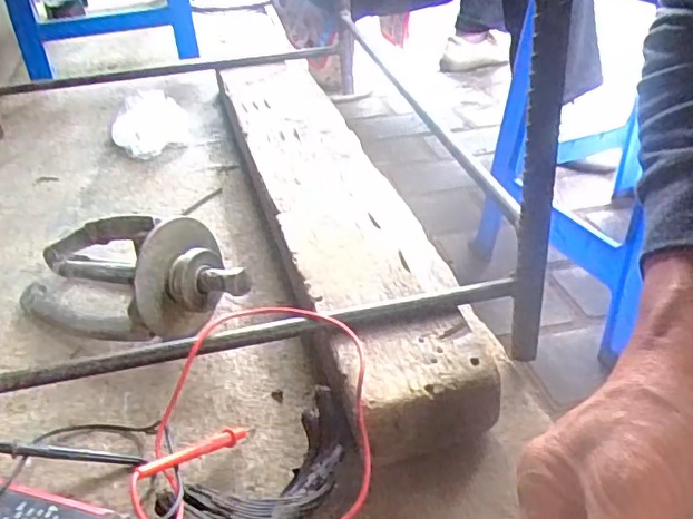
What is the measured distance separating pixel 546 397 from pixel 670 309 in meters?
0.450

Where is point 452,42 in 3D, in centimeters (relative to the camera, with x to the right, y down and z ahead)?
(29.2, -59.5, 175.8)

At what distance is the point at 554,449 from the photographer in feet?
0.918

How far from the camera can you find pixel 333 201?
0.588 metres

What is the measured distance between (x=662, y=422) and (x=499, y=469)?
0.555 feet

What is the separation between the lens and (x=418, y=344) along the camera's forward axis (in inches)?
16.42

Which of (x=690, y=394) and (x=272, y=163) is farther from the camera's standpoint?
(x=272, y=163)

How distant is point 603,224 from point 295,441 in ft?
2.466

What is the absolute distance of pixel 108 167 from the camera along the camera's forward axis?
2.757 ft

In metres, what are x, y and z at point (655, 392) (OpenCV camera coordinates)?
(0.128, 0.055, 0.266)

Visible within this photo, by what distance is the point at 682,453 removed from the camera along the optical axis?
24.8 cm

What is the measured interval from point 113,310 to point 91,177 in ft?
1.006

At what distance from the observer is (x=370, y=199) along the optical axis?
1.971 ft

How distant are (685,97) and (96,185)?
0.674 metres

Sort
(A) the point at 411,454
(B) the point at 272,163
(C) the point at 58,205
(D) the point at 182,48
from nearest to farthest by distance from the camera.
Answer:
(A) the point at 411,454, (B) the point at 272,163, (C) the point at 58,205, (D) the point at 182,48

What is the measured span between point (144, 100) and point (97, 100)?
0.703 feet

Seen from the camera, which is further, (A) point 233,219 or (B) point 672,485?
(A) point 233,219

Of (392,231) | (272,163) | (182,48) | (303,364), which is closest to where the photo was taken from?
(303,364)

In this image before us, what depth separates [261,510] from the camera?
369 mm

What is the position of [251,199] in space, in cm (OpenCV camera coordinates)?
(-10.9, -6.8, 73.0)

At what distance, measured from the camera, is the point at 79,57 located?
53.74 inches

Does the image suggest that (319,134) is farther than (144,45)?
No

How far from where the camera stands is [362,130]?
1.378 m
